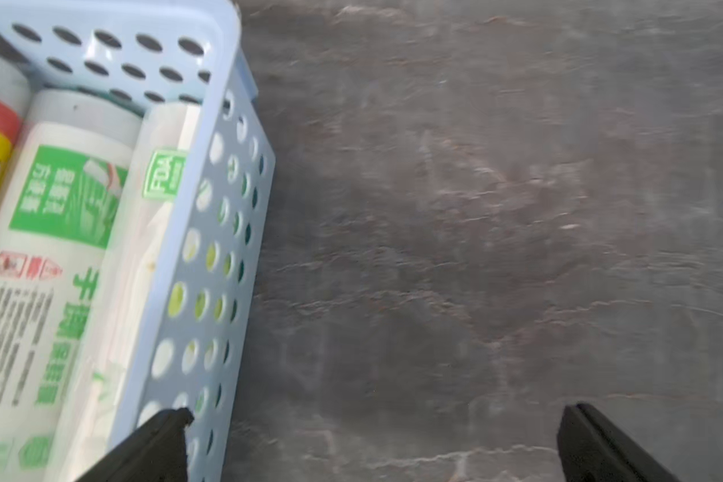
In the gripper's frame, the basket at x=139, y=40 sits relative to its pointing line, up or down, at 8.0 centimetres up.
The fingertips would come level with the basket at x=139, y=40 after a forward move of 8.6 centimetres.
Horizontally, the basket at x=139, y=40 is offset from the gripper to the left.
